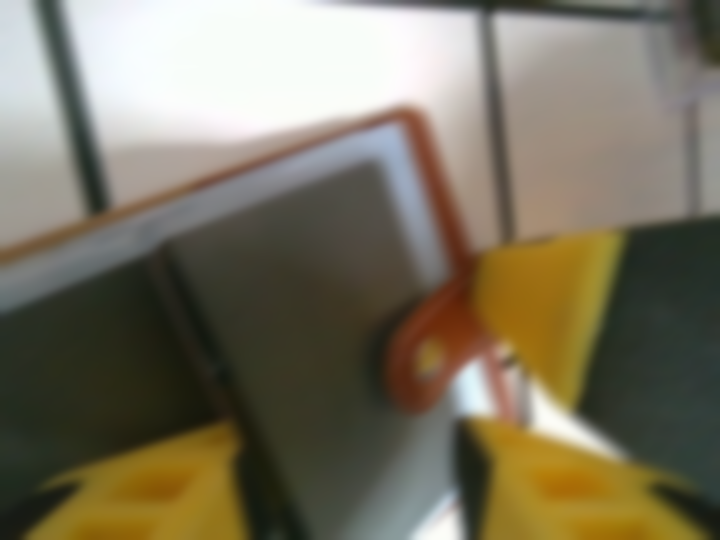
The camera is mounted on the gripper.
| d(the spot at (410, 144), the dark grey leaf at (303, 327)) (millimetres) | 49 |
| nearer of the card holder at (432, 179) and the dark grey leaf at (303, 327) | dark grey leaf |
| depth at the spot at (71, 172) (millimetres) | 78 |
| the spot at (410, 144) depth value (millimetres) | 102 |
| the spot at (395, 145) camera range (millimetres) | 98 |
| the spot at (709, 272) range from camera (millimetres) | 65 |
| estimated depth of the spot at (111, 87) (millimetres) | 80 |
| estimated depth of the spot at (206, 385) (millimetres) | 83 |
